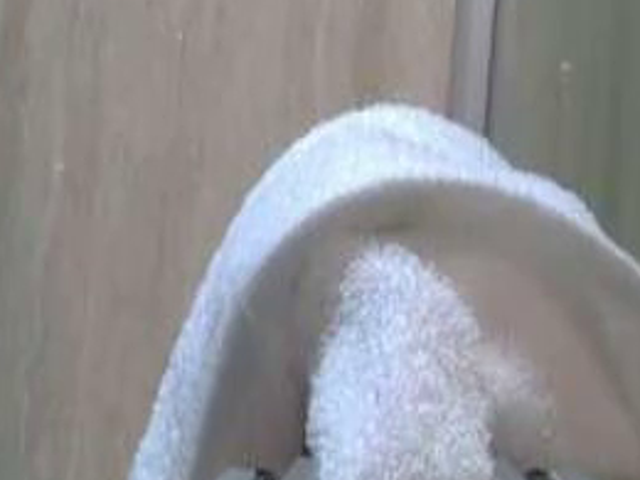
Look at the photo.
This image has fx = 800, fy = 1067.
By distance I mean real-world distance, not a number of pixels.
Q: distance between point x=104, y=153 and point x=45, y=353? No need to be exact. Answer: Close to 141 mm.
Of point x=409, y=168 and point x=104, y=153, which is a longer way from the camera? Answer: Looks like point x=104, y=153.
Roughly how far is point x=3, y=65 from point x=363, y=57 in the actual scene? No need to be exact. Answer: Around 327 mm, point to point.
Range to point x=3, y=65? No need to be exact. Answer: Roughly 716 mm from the viewpoint.
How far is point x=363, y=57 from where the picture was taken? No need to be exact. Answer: Depth: 767 mm.
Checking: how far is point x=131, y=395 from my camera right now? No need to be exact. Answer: The depth is 728 mm.
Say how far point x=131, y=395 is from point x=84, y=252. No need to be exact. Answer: About 104 mm.
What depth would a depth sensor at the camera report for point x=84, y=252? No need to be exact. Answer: About 724 mm.
